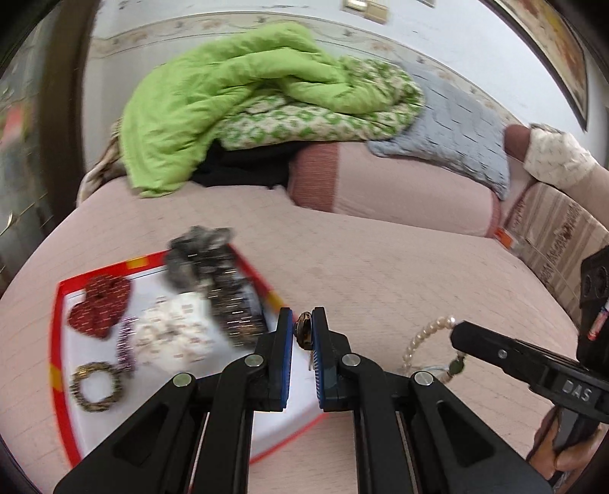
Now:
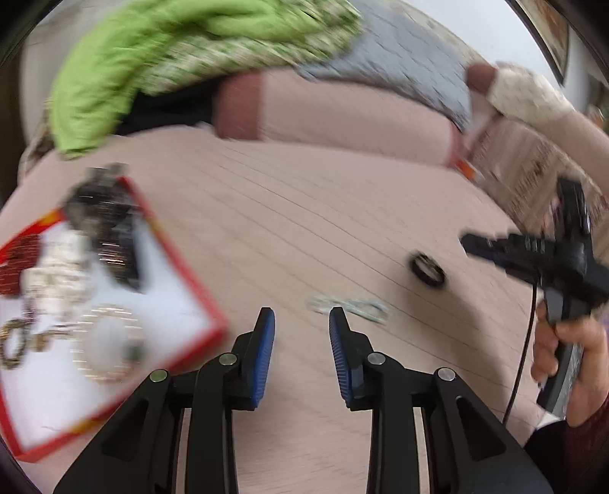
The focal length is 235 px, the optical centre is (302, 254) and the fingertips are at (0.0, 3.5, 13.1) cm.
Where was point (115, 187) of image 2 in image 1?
[219, 250]
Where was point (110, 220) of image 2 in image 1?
[223, 284]
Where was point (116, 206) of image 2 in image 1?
[225, 270]
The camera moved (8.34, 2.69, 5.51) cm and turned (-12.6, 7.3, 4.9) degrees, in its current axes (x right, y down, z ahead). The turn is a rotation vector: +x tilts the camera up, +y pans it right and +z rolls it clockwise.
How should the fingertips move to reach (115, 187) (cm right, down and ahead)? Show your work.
Match in image 1: (219, 250)
Lens distortion: too large to triangulate
Depth ~ 19.8 cm
Right of the camera ~ -21.7 cm
Down from the camera ~ -7.8 cm
From the fingertips = (right, down, depth) - fingertips = (-21.7, -7.8, 19.8) - (0.0, 3.5, 13.1) = (-21.7, -11.3, 6.7) cm
Between the fingers? no
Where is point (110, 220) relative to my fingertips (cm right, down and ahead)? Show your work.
Match in image 1: (223, 284)
Lens distortion: too large to triangulate
Depth ~ 16.1 cm
Right of the camera ~ -17.7 cm
Down from the camera ~ -3.1 cm
From the fingertips = (right, down, depth) - fingertips = (-17.7, -3.1, 16.1) - (0.0, 3.5, 13.1) = (-17.7, -6.6, 3.0) cm
Between the fingers? no
